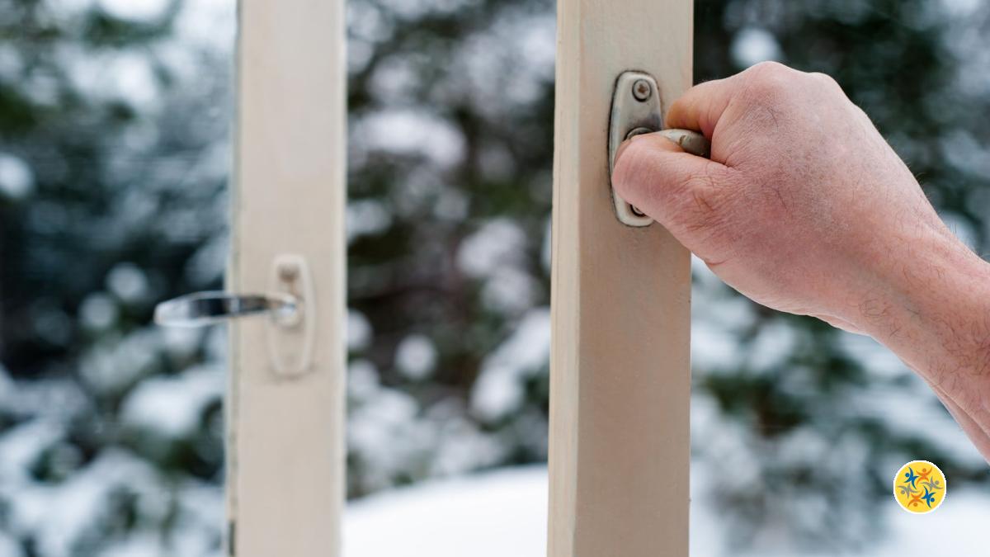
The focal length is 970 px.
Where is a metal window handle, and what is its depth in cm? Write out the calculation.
Location: (273, 304)
Edge pixels: (157, 305), (315, 317)
Size in pixels = √((315 − 157)² + (317 − 305)²) = 158 px
True size ≈ 8.5 cm
Distance from the camera = focal length × true size ÷ size in pixels = 970 × 8.5 ÷ 158 = 52.2 cm
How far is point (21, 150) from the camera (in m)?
0.726
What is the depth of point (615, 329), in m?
0.330
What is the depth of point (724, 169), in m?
0.305
